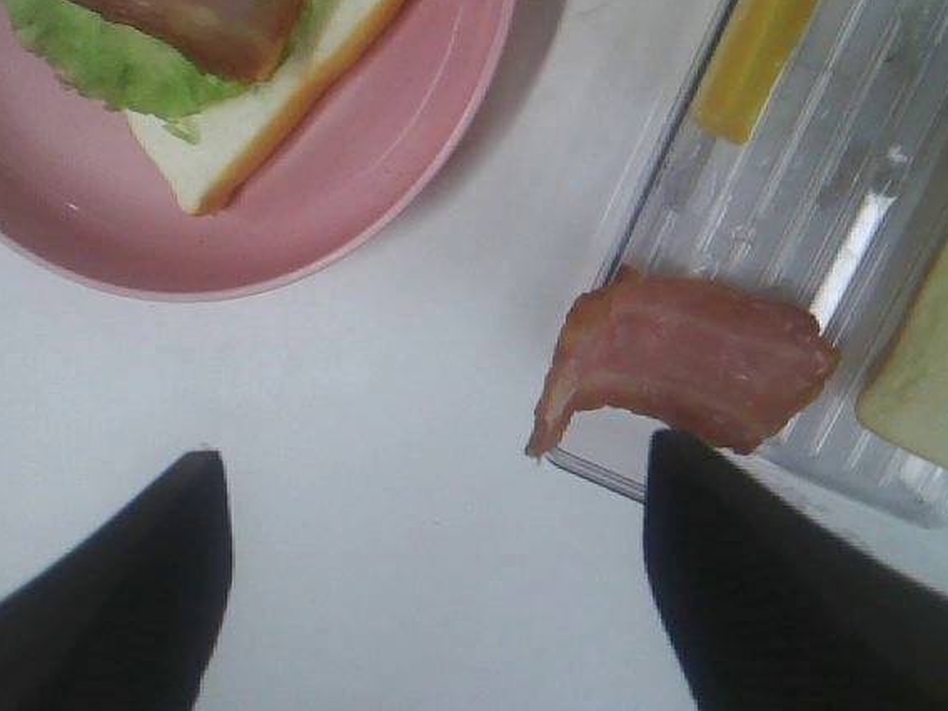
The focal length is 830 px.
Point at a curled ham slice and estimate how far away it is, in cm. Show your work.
Pixel: (695, 354)
Endpoints: (679, 278), (683, 428)
Span in the image = sqrt((683 - 679)^2 + (428 - 278)^2) = 150 px
Real span: about 4.6 cm
Depth = focal length * real span / span in the image = 830 * 4.6 / 150 = 25.5 cm
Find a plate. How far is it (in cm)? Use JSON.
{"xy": [45, 167], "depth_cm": 27.4}
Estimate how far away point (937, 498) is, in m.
0.25
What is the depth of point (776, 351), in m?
0.24
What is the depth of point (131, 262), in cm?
26.3
